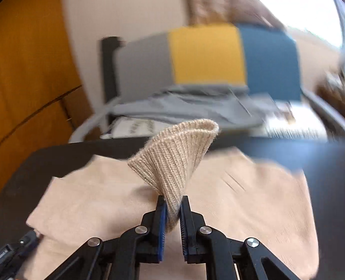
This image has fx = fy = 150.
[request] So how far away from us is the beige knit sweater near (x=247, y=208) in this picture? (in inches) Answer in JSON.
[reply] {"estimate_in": 6.1}
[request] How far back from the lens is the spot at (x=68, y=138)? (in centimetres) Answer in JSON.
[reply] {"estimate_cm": 101.6}
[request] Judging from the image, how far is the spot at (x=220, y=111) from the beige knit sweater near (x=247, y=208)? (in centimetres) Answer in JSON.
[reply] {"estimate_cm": 48.0}
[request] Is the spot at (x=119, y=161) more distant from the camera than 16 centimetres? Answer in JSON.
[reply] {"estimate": true}
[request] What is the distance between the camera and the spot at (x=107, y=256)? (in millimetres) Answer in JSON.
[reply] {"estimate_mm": 54}
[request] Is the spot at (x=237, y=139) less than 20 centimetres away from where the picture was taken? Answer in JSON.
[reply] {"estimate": false}
